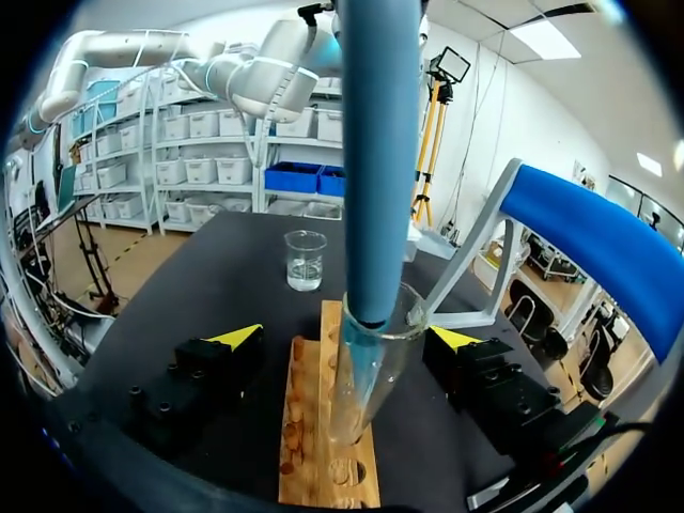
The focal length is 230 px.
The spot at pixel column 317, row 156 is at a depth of 2.1 m.
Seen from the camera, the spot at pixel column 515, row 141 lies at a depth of 2.0 m.
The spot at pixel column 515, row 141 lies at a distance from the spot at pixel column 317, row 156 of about 2.5 m.
